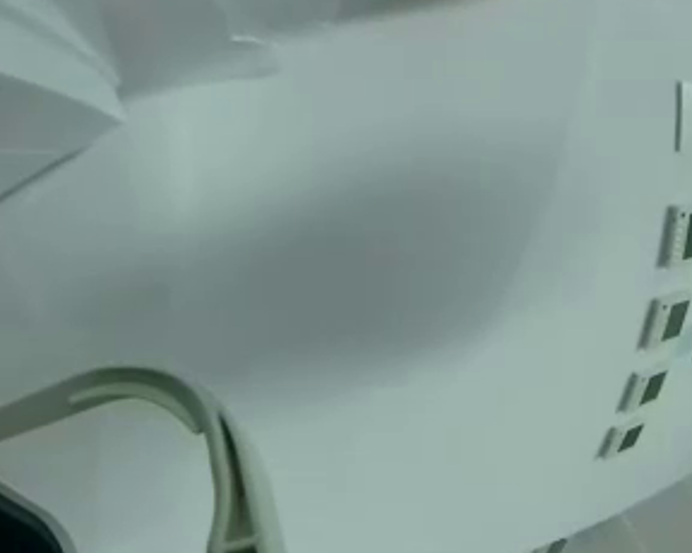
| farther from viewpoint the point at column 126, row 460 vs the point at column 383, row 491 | the point at column 383, row 491 |
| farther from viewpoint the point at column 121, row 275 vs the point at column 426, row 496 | the point at column 426, row 496 |
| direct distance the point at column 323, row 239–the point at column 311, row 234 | 1.2cm |
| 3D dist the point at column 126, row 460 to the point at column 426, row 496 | 45.9cm |
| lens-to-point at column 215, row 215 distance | 29.8cm |
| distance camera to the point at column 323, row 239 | 33.2cm |
